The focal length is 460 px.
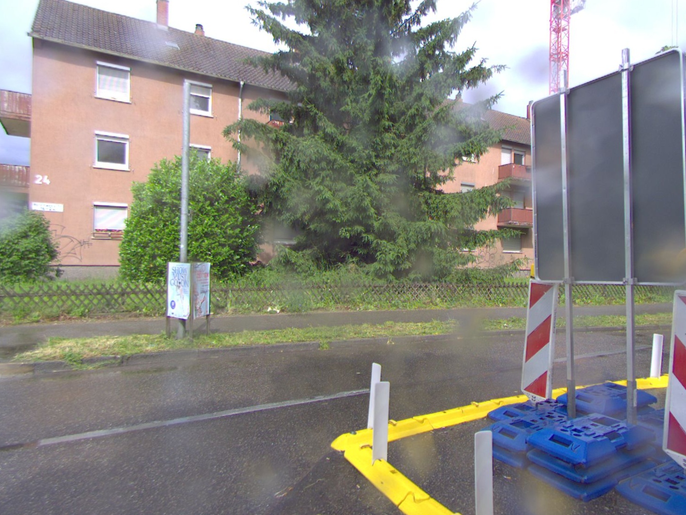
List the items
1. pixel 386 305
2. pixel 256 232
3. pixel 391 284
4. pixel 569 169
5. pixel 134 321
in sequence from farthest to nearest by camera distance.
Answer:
1. pixel 256 232
2. pixel 391 284
3. pixel 386 305
4. pixel 134 321
5. pixel 569 169

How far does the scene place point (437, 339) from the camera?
8.77 m

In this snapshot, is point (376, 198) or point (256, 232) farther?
point (256, 232)

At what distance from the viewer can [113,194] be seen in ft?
63.3

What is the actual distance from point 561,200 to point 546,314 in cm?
108

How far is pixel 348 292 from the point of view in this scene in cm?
1228

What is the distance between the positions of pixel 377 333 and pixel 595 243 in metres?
5.03

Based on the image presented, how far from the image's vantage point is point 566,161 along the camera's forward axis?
3.87m

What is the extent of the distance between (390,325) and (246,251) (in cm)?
895

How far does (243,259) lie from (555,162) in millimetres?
13678

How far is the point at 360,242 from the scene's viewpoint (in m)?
15.1

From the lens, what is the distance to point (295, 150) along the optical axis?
15.0 metres

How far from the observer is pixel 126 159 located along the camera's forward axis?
19.5m

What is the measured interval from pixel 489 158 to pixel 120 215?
73.3ft

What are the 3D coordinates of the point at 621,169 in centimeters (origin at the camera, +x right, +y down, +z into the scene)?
(211, -64, 341)

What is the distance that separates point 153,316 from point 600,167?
8.99 metres

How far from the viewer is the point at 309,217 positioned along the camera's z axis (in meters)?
15.3

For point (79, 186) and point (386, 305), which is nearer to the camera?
point (386, 305)

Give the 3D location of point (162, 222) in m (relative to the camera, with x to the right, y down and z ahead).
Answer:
(-6.02, -1.14, 15.53)

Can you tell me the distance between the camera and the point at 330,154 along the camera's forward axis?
1413 centimetres

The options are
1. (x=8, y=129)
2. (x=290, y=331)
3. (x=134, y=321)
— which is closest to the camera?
(x=290, y=331)

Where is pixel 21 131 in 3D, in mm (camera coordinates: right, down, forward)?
(-14202, -5341, 20672)

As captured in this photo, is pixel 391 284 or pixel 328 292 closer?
pixel 328 292
